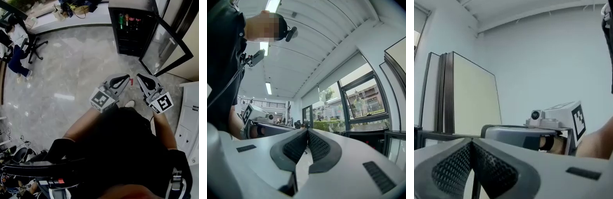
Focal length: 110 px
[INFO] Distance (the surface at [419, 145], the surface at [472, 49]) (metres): 1.80
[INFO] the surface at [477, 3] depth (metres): 1.35
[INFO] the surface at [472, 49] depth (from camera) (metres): 1.71
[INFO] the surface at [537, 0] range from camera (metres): 1.46
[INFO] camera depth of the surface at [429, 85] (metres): 0.87
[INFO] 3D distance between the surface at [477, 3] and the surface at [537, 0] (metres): 1.04
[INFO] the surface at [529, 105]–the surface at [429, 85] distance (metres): 1.33
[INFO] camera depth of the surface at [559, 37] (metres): 1.53
